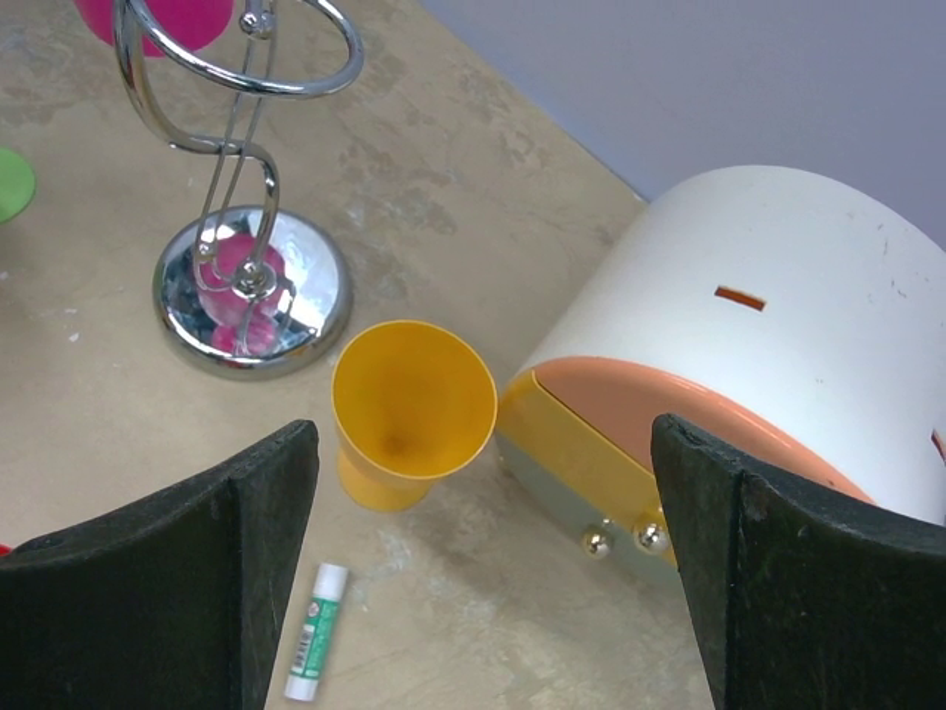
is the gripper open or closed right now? It's open, with a wide gap between the fingers.
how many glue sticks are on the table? Just one
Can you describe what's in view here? A yellow cup sits on a mottled beige surface next to a shiny chrome wire stand with a round base. On the right is a large white rounded box with an orange and yellow front, and a green-and-white glue stick lies nearer the camera. Dark gripper fingers come in from the bottom, and bits of pink, green and red objects show at the left side.
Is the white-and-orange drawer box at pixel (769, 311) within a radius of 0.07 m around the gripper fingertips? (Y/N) N.
